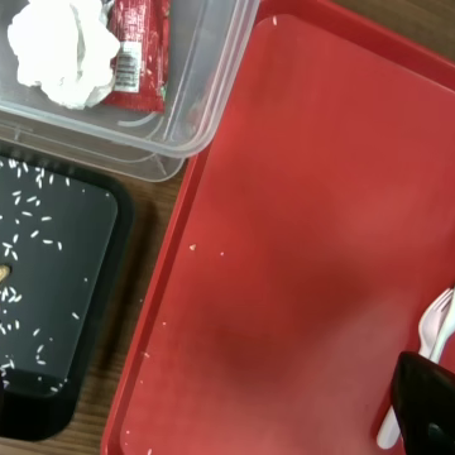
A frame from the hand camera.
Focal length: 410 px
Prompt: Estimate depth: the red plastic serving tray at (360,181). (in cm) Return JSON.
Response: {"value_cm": 34.4}

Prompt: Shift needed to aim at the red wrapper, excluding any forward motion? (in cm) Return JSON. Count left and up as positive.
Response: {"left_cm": 3.9, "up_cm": 7.5}

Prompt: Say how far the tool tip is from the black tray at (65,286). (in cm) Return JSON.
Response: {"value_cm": 22.9}

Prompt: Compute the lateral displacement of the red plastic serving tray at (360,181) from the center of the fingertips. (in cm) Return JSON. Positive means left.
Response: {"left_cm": -13.8}

